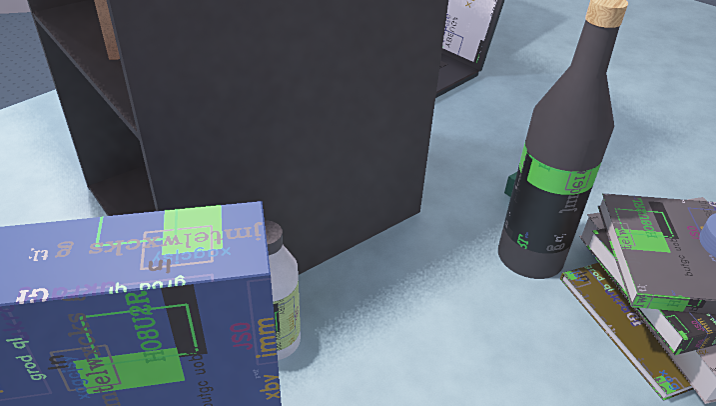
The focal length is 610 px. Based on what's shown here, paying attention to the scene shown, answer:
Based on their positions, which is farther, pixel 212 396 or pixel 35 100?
pixel 35 100

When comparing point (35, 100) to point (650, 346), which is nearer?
point (650, 346)

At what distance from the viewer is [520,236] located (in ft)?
2.158

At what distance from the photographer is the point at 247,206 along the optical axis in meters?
0.329

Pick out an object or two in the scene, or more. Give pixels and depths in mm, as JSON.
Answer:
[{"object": "bottle", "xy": [563, 151], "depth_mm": 574}]

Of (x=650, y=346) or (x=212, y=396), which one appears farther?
(x=650, y=346)

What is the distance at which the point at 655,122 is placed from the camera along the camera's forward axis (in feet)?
3.094

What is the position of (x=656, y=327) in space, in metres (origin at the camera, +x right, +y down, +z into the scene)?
(0.279, 0.116, 0.575)

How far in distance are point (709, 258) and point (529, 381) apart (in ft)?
0.689

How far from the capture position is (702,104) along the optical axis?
99.0 cm

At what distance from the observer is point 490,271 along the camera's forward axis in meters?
0.689

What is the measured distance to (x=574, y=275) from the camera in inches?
26.52

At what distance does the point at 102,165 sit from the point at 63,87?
117 millimetres

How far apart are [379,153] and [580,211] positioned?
0.705 ft

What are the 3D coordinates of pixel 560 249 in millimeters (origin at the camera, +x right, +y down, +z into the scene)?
(217, 50, 657)

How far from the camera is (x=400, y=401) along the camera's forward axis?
0.559 meters

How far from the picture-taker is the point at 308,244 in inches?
25.81

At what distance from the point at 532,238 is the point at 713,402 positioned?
0.221 meters
